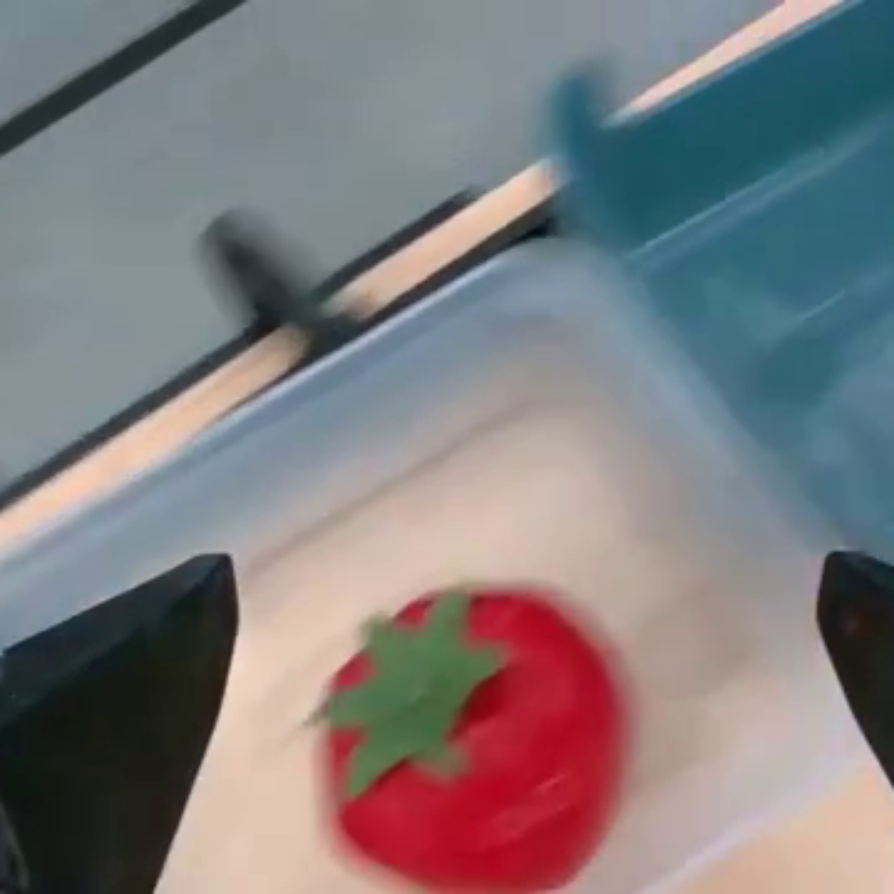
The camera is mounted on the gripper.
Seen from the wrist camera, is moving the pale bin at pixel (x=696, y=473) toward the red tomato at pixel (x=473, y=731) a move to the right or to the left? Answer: left
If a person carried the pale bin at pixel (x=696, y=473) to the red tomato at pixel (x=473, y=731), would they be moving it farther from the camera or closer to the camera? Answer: closer
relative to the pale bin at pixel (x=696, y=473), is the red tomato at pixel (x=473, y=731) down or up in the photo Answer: down
